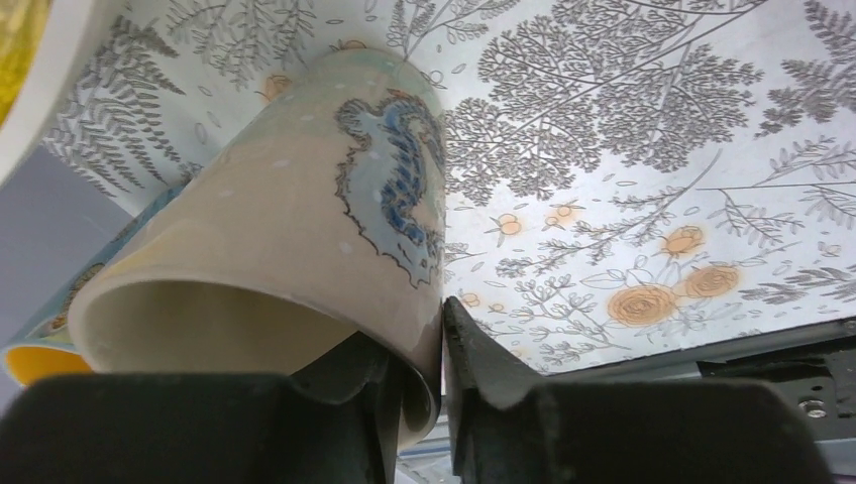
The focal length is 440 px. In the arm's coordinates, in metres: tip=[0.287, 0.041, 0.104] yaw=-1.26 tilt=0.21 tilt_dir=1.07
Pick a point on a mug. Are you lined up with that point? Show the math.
Mug: pixel (287, 257)
Where the gripper would land: (452, 161)
Offset right in the picture ≈ -0.022 m
Offset up in the picture ≈ 0.051 m, ignoring height (the point only appears below the landing spot because of the viewpoint)
Picture right, in the arm's axes = (cos(yaw), sin(yaw)) = (cos(-1.26), sin(-1.26)) = (0.306, -0.952)
Picture up, in the arm's axes = (-sin(yaw), cos(yaw)) = (0.952, 0.306)
Move = offset right · picture right + offset up · picture up = -0.022 · (0.306, -0.952) + 0.051 · (0.952, 0.306) = (0.042, 0.037) m
Target = tip + move = (0.287, 0.041) + (0.042, 0.037) = (0.329, 0.078) m
Length of the move = √(0.042² + 0.037²) = 0.056 m
Lined up (within 0.02 m)? 0.056 ≥ 0.02, so no
